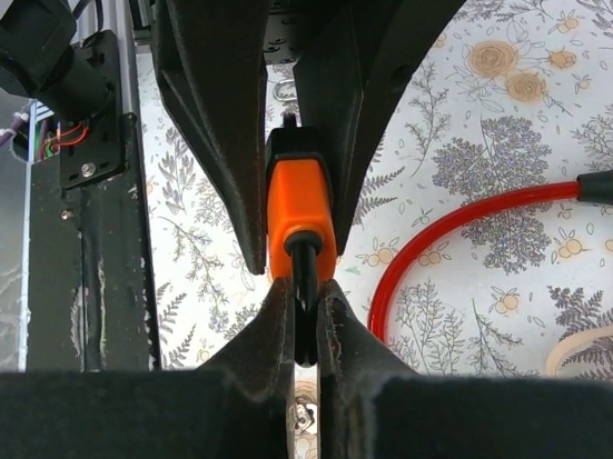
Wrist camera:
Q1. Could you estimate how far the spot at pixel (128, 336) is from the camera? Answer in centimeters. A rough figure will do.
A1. The spot at pixel (128, 336) sits about 40 cm away.

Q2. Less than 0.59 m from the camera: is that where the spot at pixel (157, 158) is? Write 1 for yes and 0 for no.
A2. 1

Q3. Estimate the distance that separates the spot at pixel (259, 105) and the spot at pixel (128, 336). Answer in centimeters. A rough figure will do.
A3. Straight line: 33 cm.

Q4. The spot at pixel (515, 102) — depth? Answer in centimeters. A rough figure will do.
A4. Close to 39 cm.

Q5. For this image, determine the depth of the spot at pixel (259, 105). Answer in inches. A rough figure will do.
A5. Estimated at 5 in.

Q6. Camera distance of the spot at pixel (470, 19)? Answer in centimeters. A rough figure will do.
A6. It's 43 cm away.

